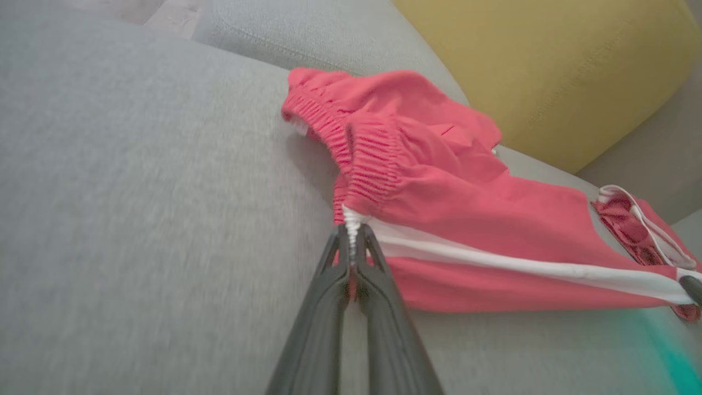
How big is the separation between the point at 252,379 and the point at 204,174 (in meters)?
0.101

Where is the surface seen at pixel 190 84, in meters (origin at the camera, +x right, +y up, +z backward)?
(-0.115, 0.089, -0.188)

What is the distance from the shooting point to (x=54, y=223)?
0.100 metres

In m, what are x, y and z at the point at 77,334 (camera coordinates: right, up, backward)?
(-0.091, -0.042, -0.084)

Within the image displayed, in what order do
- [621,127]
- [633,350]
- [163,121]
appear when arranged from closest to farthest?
[163,121] < [633,350] < [621,127]

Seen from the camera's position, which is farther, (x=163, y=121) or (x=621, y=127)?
(x=621, y=127)

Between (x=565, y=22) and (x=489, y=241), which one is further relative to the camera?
(x=565, y=22)

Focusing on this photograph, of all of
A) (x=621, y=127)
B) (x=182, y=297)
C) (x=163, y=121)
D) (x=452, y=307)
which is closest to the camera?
(x=182, y=297)

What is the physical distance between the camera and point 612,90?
0.477 m

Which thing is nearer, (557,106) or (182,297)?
(182,297)

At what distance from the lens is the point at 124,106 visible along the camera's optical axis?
0.151m

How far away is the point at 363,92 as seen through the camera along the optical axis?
0.532 feet

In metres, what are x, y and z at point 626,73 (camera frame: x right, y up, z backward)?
(0.498, 0.245, -0.455)

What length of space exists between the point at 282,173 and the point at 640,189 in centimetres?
82.3

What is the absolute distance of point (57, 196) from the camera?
10.7 cm

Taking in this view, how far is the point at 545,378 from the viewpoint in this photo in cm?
14.7

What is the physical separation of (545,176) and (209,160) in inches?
16.28

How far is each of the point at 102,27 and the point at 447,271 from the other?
310 millimetres

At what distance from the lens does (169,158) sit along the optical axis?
0.140 metres

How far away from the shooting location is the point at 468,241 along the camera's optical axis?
0.422 ft

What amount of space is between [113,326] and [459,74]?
0.818 m

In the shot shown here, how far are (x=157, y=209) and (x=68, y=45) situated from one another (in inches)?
6.35

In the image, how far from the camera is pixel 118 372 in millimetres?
83
